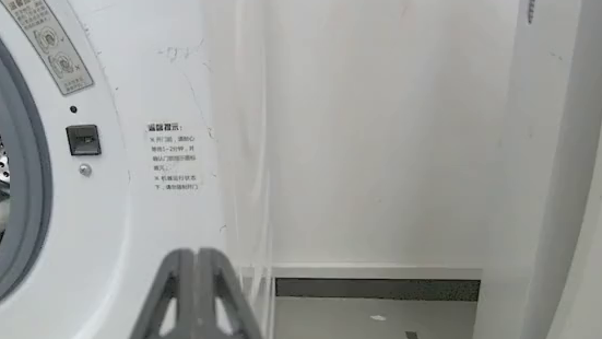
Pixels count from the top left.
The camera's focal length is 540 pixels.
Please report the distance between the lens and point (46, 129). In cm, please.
36.1 cm

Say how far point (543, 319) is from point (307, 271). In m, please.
0.439 m

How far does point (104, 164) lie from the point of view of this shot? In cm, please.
36.8 cm

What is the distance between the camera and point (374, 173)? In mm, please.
915 mm

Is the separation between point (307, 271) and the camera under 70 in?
yes

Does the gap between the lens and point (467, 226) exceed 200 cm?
no

